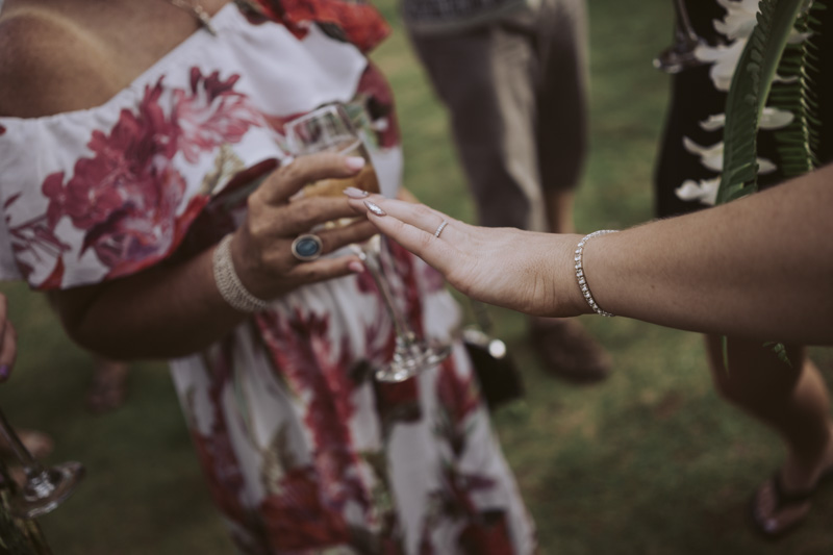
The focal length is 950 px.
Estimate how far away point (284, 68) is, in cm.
85.5
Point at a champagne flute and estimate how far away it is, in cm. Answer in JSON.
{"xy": [351, 143], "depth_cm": 77.3}
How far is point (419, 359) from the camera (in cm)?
83.5
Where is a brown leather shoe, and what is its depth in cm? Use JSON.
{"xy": [569, 350], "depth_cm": 155.0}
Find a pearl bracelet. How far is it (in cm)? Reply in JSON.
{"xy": [581, 272], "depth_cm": 62.5}
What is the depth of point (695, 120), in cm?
88.7
